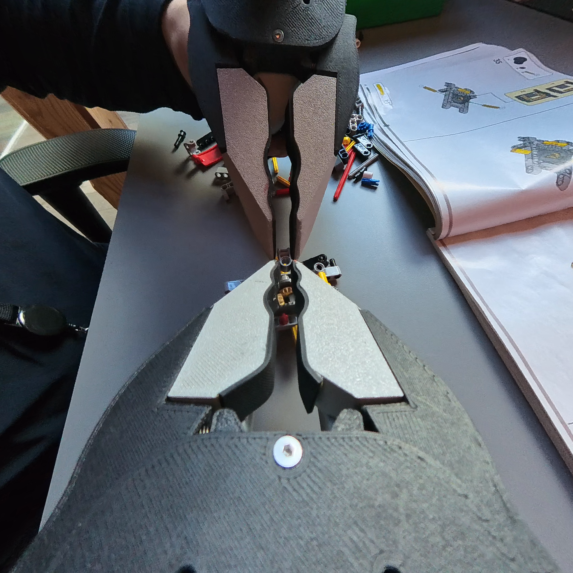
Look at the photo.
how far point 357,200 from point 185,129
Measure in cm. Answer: 24.3 cm
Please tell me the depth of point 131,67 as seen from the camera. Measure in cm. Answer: 20.5 cm
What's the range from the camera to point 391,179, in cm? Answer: 22.5 cm
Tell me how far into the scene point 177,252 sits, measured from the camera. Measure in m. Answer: 0.220 m
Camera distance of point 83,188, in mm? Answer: 1335 mm
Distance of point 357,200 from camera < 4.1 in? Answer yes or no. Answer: No
